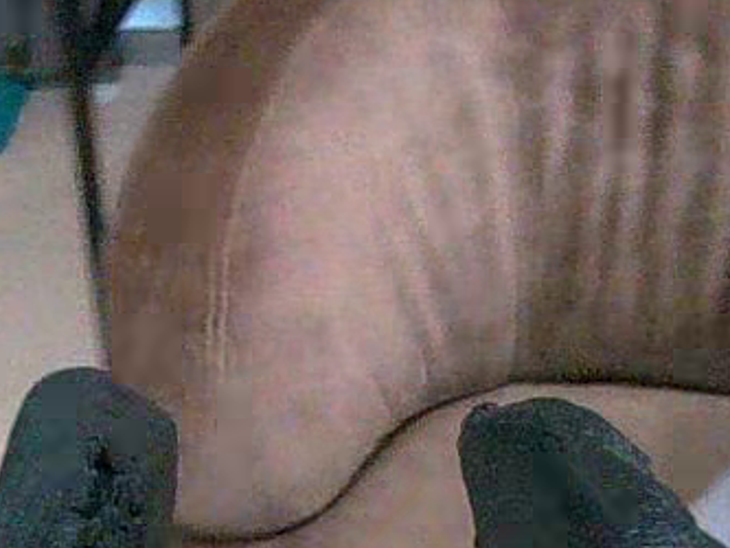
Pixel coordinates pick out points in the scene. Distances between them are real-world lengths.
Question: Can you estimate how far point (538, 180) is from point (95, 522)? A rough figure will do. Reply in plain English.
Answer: 0.61m

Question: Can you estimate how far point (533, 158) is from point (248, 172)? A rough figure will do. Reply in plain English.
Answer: 0.23m

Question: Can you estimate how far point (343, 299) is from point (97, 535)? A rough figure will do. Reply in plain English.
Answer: 0.49m

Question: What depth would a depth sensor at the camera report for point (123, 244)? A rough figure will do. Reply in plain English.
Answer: I'd estimate 0.50m.

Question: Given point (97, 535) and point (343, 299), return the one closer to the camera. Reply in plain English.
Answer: Point (97, 535) is in front.

